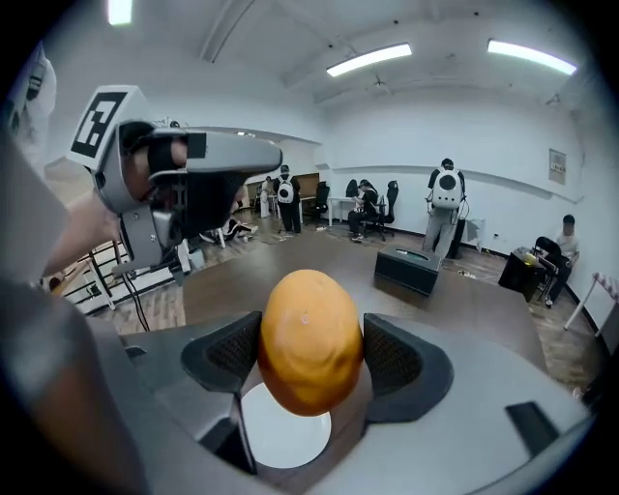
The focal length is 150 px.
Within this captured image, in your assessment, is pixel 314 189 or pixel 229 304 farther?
pixel 314 189

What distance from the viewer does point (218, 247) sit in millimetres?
3463

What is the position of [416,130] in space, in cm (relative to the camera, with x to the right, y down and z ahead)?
(231.5, -243.8, 231.6)

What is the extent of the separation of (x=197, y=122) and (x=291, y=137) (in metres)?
2.154

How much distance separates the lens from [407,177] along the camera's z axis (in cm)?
289.2

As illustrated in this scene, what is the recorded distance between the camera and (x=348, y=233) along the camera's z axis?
349.4cm

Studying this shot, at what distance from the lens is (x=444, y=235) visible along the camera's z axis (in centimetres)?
159.8

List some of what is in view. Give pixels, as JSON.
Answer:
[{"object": "food", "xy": [309, 341]}, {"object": "white plate", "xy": [281, 440]}]

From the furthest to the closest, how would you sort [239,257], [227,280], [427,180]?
[427,180]
[239,257]
[227,280]

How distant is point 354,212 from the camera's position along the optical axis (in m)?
3.262

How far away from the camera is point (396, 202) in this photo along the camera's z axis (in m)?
3.278

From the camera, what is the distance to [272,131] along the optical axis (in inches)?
107.27

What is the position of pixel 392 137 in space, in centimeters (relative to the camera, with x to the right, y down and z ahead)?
(191.8, -243.2, 274.7)

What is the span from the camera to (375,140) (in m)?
3.041

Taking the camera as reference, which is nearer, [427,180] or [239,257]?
[239,257]

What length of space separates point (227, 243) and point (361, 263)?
3.920 meters

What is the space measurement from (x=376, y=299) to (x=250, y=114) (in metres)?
3.560

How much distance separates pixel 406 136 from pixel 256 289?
400.2cm
